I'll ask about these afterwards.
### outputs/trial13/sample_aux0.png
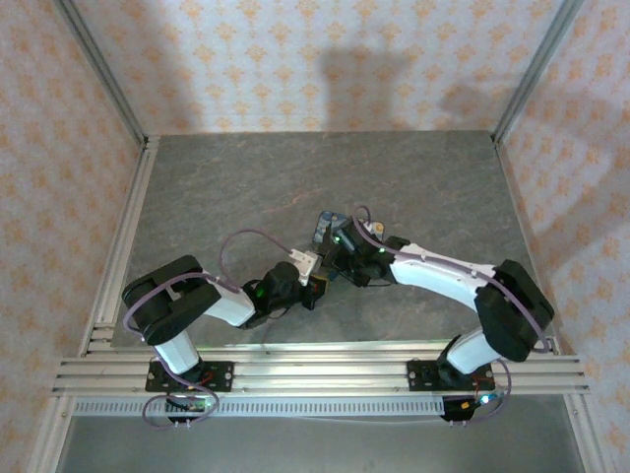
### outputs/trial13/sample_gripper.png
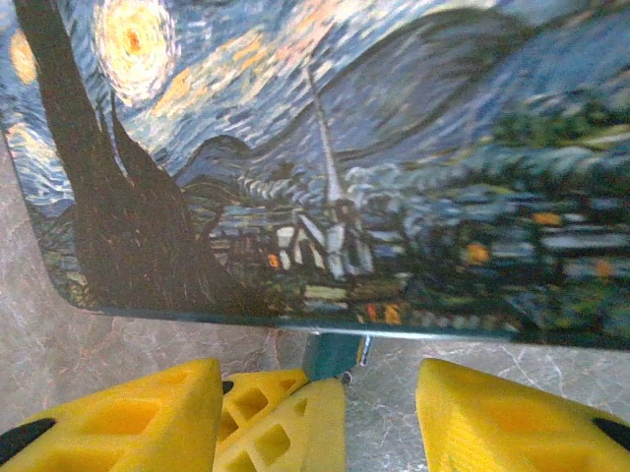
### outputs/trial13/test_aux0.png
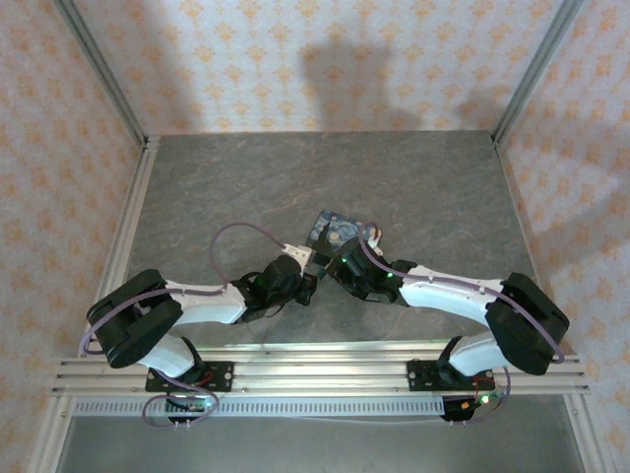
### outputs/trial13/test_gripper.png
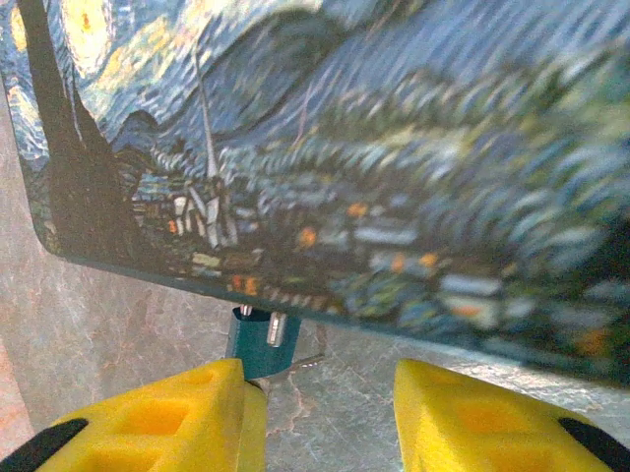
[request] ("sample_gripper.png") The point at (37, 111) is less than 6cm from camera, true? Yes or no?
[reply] no
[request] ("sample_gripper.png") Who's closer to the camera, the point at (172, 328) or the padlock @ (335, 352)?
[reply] the padlock @ (335, 352)
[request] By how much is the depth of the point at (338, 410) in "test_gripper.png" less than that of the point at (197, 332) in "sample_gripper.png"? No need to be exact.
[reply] 4cm
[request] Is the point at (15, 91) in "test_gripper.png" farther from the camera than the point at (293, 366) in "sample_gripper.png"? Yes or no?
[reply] no
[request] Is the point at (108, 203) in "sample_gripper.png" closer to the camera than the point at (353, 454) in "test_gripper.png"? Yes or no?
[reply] yes
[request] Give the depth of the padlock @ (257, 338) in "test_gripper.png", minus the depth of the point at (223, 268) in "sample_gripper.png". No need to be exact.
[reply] 5cm
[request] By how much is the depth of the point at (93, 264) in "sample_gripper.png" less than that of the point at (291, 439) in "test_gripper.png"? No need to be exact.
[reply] 9cm
